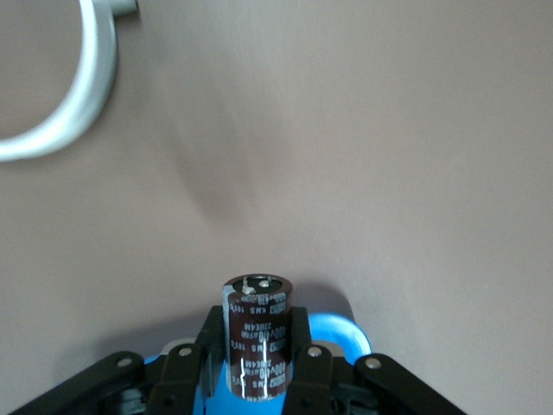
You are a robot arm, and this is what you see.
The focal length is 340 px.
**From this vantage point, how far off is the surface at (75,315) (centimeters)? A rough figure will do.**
27 cm.

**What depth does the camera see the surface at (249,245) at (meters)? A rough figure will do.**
0.26 m.

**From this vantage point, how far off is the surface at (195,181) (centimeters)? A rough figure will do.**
25 cm.

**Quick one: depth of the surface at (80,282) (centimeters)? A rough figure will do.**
27 cm.

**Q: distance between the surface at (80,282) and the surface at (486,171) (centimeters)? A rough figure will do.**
33 cm.

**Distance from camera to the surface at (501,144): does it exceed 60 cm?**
No.

